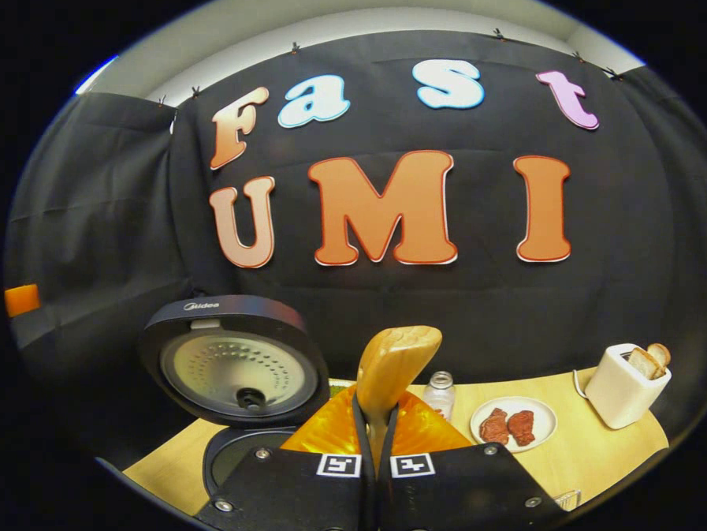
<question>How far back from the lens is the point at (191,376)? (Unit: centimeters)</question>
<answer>23.3 cm</answer>
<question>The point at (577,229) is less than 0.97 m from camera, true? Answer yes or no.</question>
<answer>yes</answer>
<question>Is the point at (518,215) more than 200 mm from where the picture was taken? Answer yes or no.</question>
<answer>yes</answer>
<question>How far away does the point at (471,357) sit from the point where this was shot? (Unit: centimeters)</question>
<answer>60.8 cm</answer>
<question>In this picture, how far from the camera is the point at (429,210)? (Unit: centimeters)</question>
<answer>57.2 cm</answer>
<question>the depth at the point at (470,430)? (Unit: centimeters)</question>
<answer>38.5 cm</answer>
